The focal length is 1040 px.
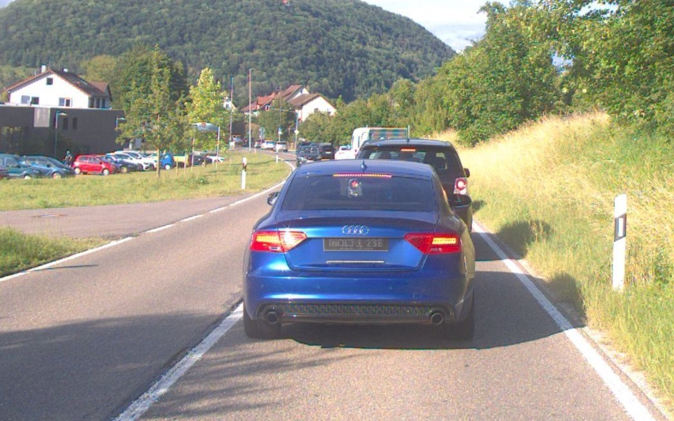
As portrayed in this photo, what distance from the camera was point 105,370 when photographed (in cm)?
733

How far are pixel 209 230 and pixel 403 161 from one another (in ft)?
33.5

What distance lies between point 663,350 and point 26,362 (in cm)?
445

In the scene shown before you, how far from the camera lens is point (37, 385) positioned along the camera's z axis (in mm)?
6951

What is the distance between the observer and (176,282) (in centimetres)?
1168

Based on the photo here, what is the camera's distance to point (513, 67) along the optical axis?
55601 millimetres

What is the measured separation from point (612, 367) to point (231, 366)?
267cm

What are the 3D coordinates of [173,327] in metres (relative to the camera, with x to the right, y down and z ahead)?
(-1.37, 0.93, 9.04)

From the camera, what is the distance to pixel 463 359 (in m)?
7.54

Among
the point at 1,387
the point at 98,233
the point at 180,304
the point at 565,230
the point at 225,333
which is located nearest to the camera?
the point at 1,387

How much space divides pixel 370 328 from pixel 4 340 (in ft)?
9.27

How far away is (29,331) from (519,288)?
17.1ft

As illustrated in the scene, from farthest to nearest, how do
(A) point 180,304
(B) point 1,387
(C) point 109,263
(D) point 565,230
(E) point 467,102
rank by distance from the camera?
(E) point 467,102
(D) point 565,230
(C) point 109,263
(A) point 180,304
(B) point 1,387

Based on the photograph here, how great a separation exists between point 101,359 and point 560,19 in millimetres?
21601

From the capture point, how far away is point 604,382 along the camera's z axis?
22.5ft

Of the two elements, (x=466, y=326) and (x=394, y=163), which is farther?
(x=394, y=163)

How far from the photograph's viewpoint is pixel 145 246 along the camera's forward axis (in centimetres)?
1605

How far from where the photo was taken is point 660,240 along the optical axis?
503 inches

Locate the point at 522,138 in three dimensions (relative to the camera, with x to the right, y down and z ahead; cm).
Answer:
(885, -328, 4910)

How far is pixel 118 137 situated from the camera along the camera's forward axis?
60262mm

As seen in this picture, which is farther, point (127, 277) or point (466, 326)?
point (127, 277)

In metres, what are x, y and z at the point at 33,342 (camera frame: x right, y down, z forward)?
(-2.29, 0.95, 8.29)

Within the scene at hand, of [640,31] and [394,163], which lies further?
[640,31]
